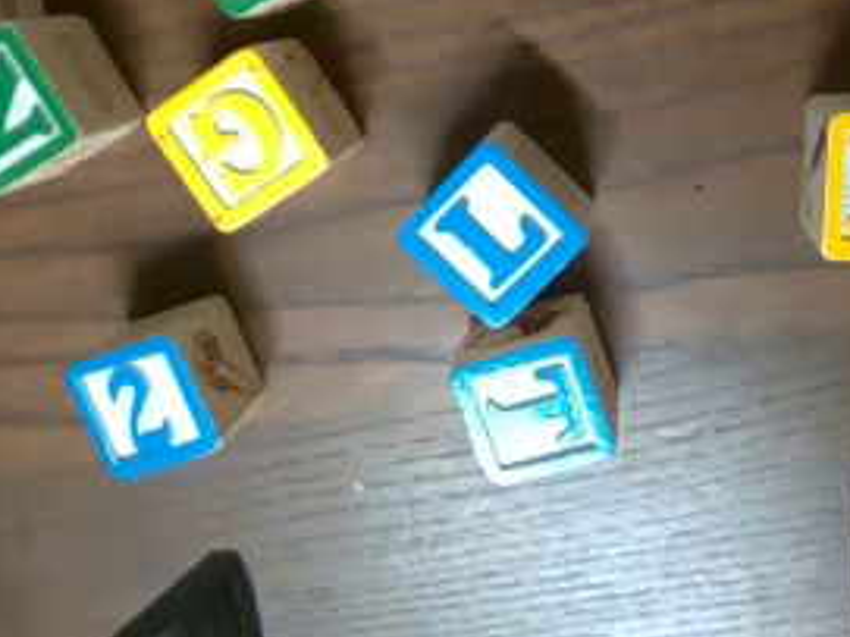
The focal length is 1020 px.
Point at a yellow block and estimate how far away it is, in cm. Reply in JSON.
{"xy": [258, 127], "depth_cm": 21.2}
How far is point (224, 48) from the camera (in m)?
0.240
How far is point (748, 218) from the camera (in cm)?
23.8
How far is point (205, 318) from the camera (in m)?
0.246
